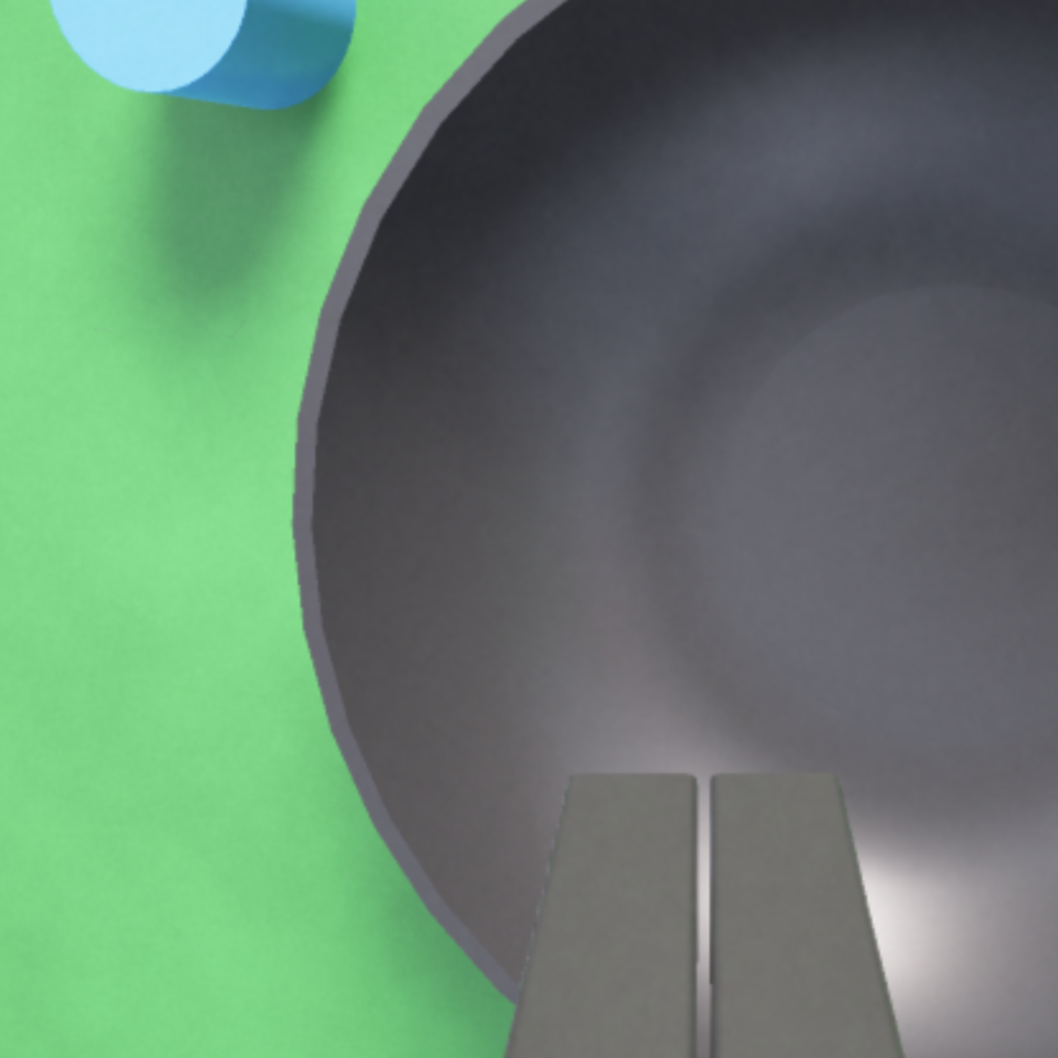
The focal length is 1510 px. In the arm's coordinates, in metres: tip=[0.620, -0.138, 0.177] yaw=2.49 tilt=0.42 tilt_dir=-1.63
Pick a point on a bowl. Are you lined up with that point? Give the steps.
Bowl: pixel (960, 512)
Where the gripper would land: (905, 523)
Error right in the picture: about 0.007 m
Error up in the picture: about 0.002 m
Picture right, in the arm's axes = (cos(yaw), sin(yaw)) = (cos(2.49), sin(2.49)) = (-0.795, 0.606)
Picture up, in the arm's axes = (-sin(yaw), cos(yaw)) = (-0.606, -0.795)
Move = error right * picture right + error up * picture up = 0.007 * (-0.795, 0.606) + 0.002 * (-0.606, -0.795) = (-0.007, 0.003) m
Goal = tip + move = (0.620, -0.138) + (-0.007, 0.003) = (0.613, -0.135) m
Length of the move = sqrt((-0.007)^2 + 0.003^2) = 0.008 m
Lined up (within 0.02 m)? 0.008 < 0.02, so yes
